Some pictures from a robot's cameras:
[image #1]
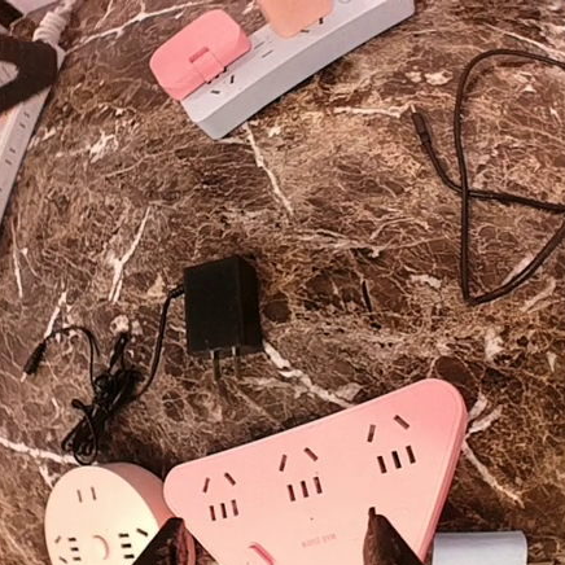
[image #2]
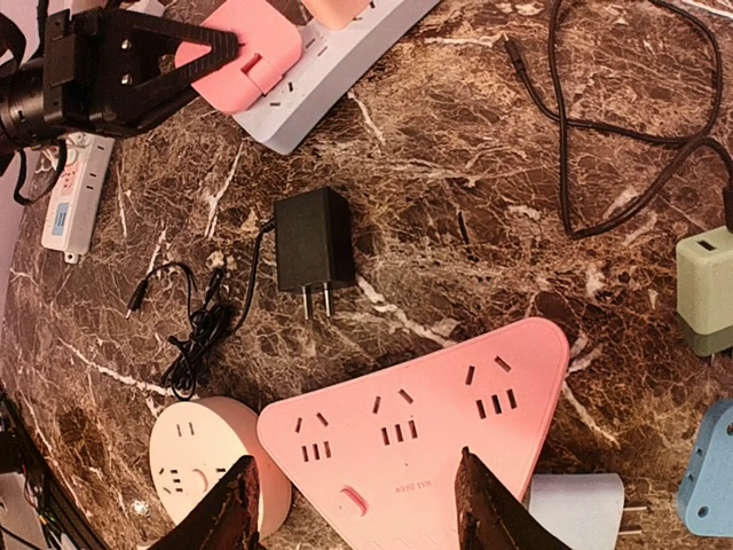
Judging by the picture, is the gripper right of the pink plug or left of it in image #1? Right.
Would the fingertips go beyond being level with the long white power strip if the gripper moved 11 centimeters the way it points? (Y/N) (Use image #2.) N.
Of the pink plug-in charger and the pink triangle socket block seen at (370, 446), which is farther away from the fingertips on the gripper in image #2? The pink plug-in charger.
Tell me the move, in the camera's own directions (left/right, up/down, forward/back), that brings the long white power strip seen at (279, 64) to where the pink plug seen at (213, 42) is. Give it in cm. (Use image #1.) 4.3 centimeters left, 2.1 centimeters up, 0.4 centimeters forward.
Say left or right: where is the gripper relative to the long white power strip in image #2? Right.
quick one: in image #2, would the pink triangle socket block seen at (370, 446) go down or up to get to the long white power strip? Up.
